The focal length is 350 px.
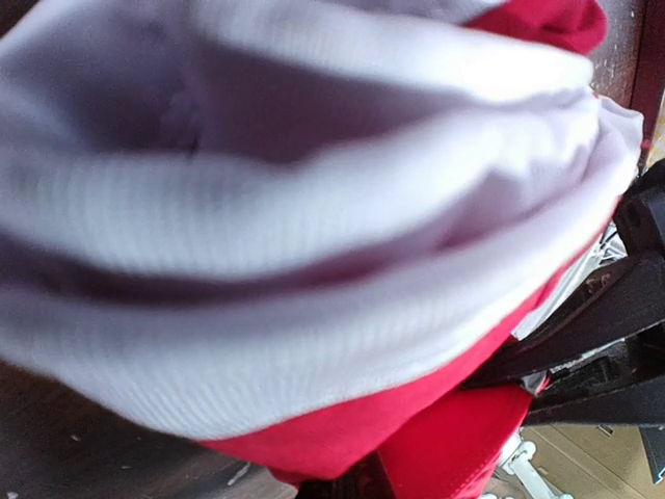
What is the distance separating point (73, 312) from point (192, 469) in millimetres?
51

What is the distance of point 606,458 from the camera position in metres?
1.898

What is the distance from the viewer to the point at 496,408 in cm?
10.0

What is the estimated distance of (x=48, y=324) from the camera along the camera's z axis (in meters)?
0.032

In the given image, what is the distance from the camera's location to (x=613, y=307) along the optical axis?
0.081 metres

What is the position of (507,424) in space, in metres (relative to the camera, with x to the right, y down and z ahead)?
(0.053, 0.053, 0.095)

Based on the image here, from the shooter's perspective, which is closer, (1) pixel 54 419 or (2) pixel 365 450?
(1) pixel 54 419

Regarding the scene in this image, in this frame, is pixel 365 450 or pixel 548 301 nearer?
pixel 365 450

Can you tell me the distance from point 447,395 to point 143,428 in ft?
0.306

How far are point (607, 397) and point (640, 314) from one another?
0.090 feet

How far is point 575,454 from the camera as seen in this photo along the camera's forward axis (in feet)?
6.847

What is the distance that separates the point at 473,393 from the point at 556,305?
0.811ft

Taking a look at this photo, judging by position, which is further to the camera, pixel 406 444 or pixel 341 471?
pixel 406 444

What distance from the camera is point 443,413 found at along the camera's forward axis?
4.01 inches

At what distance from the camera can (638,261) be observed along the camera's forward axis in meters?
0.078

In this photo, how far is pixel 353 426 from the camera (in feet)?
0.213

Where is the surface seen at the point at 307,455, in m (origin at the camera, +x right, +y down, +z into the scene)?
(-0.007, 0.038, 0.061)

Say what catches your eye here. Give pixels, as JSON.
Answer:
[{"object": "white waistband folds", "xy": [312, 208]}]
